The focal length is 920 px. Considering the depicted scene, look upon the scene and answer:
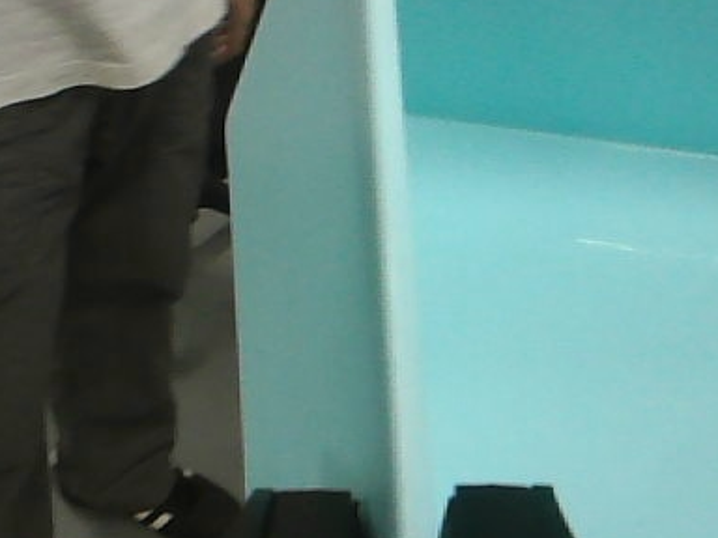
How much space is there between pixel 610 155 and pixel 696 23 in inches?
1.89

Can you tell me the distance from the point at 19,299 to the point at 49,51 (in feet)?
0.646

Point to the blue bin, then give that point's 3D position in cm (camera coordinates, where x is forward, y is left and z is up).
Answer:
(707, 396), at (23.2, -8.8, -3.2)

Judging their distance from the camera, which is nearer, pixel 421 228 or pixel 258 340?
pixel 258 340

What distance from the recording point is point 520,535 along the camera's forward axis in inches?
3.67

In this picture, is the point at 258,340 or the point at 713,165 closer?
the point at 258,340

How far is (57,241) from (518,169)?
1.906 feet

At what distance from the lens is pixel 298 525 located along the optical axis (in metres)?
0.100

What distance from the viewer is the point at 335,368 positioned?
0.436 ft

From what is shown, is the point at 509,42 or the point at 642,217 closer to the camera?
the point at 509,42

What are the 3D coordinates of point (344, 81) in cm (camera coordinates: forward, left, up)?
(13.2, 0.2, 2.7)

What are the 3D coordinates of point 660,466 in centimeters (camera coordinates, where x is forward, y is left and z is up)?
(22.1, -7.3, -4.8)

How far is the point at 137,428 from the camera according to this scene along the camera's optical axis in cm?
116.1

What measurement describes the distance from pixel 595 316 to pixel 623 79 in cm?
5.9

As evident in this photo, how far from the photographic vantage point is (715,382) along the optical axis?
23.4cm

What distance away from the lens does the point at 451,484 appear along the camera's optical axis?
0.212 metres

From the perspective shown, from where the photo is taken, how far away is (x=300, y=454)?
15.7 centimetres

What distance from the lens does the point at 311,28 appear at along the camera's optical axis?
16.1cm
